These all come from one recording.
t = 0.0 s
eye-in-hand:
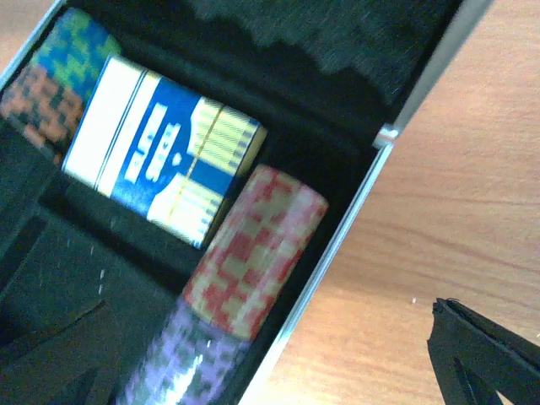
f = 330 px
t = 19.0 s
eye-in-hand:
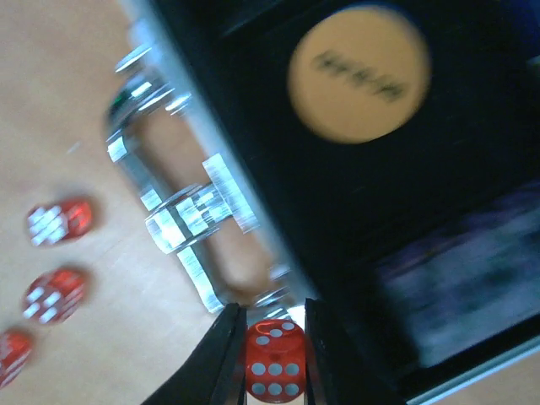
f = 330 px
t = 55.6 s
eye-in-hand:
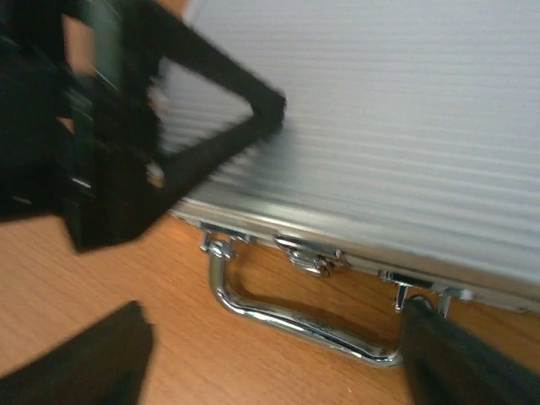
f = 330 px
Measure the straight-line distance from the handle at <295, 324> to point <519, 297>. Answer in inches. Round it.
approx. 4 inches
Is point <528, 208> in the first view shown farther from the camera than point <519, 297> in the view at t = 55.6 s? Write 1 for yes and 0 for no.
1
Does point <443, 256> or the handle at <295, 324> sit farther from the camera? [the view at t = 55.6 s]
the handle at <295, 324>
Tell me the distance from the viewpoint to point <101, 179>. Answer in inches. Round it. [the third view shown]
approx. 3 inches
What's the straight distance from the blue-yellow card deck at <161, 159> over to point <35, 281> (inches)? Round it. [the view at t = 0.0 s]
approx. 4 inches
